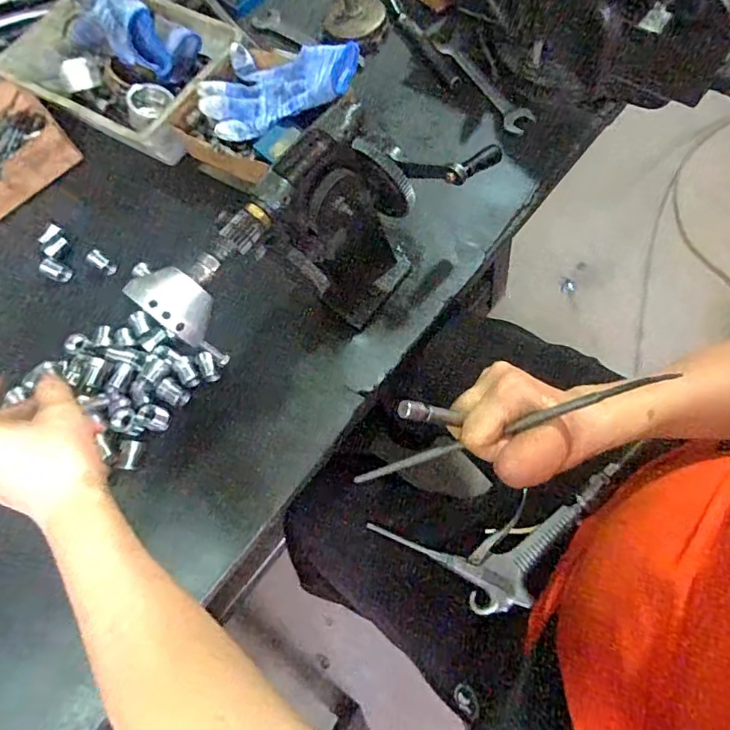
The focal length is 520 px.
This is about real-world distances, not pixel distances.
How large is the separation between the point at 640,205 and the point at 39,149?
3.924ft

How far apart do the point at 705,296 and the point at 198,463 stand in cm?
108.3

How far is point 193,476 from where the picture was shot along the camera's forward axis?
472mm

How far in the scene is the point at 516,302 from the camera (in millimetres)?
1133

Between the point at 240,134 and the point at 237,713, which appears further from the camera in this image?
the point at 240,134

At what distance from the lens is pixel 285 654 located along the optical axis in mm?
947

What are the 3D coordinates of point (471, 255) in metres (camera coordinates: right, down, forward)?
(0.106, -0.110, 0.496)

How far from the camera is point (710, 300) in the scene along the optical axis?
3.478 ft

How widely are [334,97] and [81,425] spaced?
368 mm

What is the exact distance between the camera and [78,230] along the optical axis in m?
0.576

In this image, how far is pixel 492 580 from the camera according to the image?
48.2 cm

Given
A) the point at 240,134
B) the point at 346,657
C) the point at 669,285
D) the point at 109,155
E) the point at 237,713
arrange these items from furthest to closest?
1. the point at 669,285
2. the point at 346,657
3. the point at 109,155
4. the point at 240,134
5. the point at 237,713

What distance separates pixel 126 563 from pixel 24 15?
79.2cm

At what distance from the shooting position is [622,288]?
43.22 inches

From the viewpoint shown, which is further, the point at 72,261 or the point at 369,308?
the point at 72,261

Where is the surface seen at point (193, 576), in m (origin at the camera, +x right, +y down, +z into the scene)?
(-0.133, 0.164, 0.443)

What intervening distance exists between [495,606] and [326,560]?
0.183m

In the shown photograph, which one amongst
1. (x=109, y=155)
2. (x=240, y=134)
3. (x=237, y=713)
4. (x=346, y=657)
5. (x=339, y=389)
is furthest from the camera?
(x=346, y=657)

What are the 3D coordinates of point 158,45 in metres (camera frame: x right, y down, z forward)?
(-0.217, -0.341, 0.540)

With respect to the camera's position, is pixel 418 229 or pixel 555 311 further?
pixel 555 311

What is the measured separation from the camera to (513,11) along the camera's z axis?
0.499 meters

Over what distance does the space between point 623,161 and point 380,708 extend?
1270 millimetres

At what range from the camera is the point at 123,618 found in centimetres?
29.3
